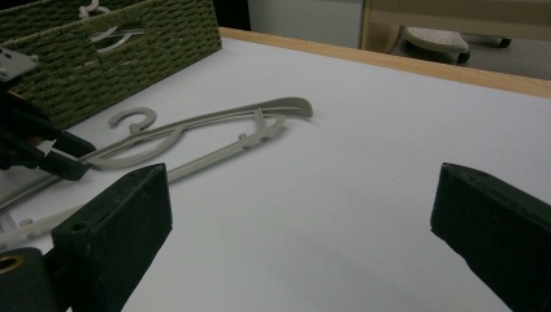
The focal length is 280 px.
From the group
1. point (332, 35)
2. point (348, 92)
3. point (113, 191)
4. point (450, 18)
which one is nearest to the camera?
point (113, 191)

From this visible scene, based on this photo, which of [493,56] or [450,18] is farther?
[493,56]

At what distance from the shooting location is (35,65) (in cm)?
33.0

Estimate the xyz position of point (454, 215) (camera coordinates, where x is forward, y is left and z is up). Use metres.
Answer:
(0.084, -0.053, -0.018)

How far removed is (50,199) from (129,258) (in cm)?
30.9

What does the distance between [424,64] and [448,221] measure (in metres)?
0.457

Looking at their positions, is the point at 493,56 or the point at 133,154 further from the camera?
the point at 493,56

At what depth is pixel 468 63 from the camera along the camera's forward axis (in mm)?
1564

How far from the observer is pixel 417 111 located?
35.2 cm

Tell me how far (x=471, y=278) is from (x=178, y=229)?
0.770ft

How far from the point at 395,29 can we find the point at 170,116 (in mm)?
1773

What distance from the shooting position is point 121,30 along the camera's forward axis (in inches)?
16.93

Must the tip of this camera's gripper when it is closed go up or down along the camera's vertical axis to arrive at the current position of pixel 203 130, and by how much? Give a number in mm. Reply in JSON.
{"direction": "up", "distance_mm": 39}

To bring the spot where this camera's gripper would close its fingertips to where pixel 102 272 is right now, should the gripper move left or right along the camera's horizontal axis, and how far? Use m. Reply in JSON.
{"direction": "left", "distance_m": 0.047}

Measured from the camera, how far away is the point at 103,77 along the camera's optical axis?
0.419 m

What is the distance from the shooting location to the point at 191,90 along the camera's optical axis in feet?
1.489

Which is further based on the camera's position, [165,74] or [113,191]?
[165,74]

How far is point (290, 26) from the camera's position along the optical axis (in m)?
1.640

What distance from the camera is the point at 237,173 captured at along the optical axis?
0.301 meters

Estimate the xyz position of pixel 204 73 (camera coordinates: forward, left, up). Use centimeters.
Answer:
(49.6, 12.3, 14.4)

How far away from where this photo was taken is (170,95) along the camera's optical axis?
44.6cm

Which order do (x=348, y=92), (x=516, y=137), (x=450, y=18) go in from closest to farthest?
(x=516, y=137) < (x=348, y=92) < (x=450, y=18)

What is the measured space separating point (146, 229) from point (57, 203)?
0.291m

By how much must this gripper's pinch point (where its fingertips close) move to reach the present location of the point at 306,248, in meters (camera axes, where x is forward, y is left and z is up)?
(0.117, -0.016, -0.069)

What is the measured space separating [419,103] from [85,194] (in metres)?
0.410

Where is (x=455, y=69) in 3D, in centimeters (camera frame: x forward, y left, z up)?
(44.5, -28.7, 13.7)

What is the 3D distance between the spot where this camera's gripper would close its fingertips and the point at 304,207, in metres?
0.155
